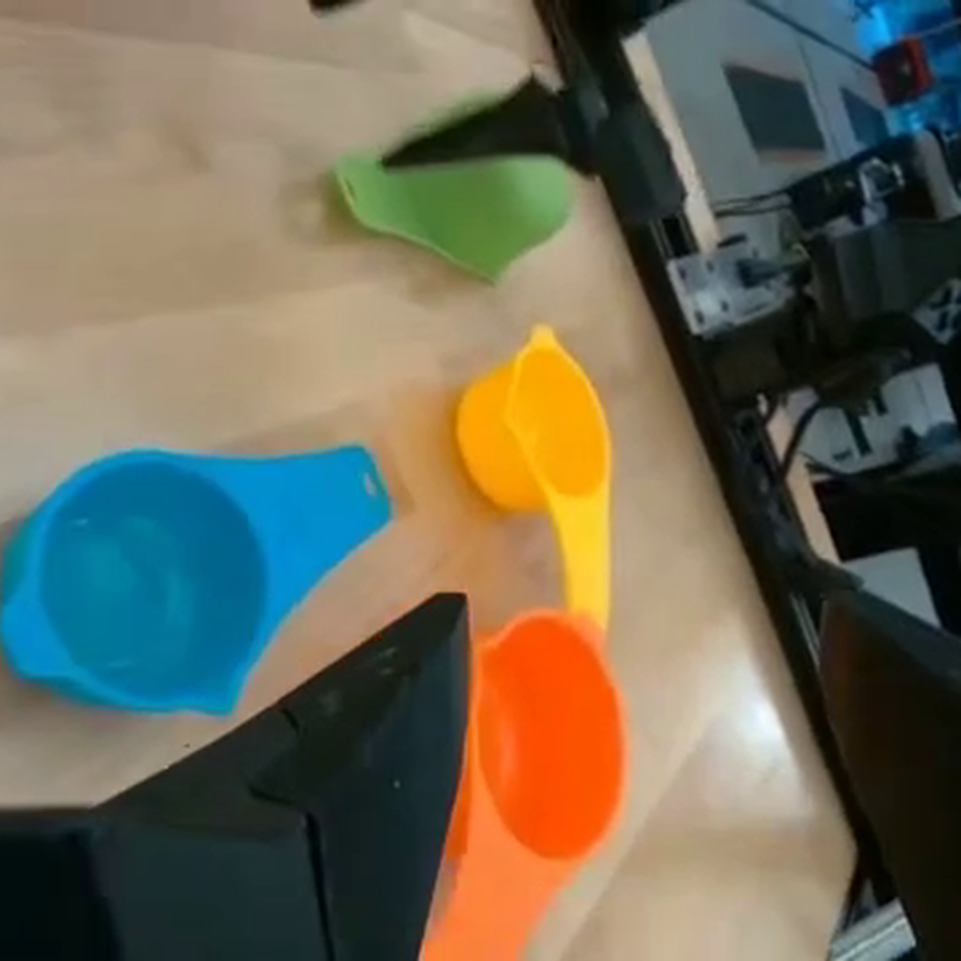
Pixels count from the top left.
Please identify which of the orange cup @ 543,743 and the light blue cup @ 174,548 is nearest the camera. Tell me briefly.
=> Pretty sure it's the light blue cup.
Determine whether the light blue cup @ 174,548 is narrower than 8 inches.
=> Yes
